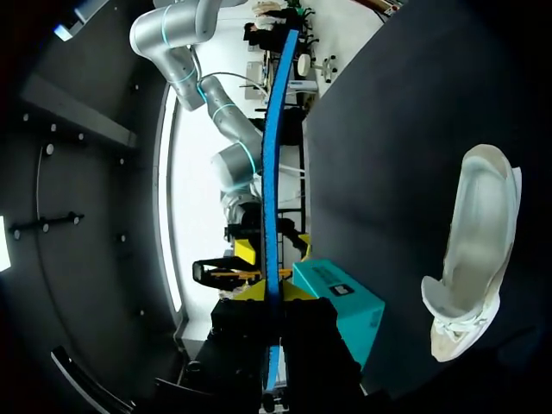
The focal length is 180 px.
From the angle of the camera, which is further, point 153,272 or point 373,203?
point 153,272

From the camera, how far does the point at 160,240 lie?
2.565 meters

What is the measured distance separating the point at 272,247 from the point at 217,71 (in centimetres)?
417.3

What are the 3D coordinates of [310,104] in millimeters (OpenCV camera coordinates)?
(629, -1855, 2741)

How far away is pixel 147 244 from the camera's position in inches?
102.91

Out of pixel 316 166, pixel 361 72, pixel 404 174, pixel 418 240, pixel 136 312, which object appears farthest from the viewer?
pixel 136 312

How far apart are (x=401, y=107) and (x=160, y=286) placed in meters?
3.753

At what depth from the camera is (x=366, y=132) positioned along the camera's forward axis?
0.393m

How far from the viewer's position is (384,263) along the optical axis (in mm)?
352

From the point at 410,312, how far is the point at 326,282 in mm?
264

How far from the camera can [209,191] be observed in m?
2.999

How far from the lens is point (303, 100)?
3.024m

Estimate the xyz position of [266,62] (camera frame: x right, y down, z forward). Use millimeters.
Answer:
(-147, -2808, 2590)

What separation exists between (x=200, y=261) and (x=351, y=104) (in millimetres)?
2387

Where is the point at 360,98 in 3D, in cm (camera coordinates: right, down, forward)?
(23.4, -31.0, 39.1)

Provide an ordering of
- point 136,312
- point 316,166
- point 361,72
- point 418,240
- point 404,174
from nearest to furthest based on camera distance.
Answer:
1. point 418,240
2. point 404,174
3. point 361,72
4. point 316,166
5. point 136,312

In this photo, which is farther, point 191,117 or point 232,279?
point 191,117

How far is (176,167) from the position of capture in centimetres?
292.5

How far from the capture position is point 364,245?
439 millimetres

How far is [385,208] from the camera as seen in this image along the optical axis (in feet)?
1.161

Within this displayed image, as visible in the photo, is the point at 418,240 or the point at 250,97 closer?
the point at 418,240

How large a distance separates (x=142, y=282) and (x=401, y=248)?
371.6 cm

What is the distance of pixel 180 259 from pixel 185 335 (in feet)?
5.113
